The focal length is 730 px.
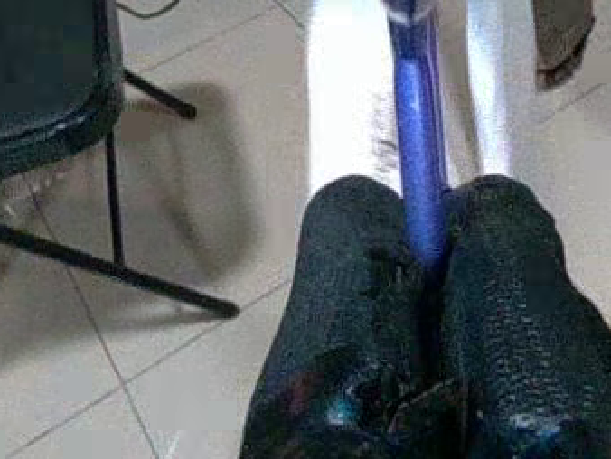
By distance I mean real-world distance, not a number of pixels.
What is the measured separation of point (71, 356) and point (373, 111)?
104.9 centimetres

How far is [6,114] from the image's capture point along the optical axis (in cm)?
79.2

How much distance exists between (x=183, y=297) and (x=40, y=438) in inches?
10.41

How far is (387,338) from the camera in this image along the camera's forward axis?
0.067 meters

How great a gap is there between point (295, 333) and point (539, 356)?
2.2cm

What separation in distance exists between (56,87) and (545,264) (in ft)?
2.635

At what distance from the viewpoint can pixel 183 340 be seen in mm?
1040

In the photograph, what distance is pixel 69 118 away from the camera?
2.536 ft

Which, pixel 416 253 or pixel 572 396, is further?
pixel 416 253

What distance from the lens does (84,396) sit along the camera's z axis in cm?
104.6

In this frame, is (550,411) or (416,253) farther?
(416,253)

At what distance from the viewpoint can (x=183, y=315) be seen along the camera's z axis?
106.8cm

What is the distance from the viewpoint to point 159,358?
3.399 feet

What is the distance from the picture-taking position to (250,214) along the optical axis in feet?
3.713

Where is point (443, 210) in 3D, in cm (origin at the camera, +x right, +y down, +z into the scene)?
(1.6, -0.2, 8.1)

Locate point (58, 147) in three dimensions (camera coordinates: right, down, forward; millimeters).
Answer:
(-254, -87, 777)

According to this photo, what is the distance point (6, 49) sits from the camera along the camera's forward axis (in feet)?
2.813

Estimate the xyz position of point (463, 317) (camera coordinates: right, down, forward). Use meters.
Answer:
(0.015, 0.008, 0.066)
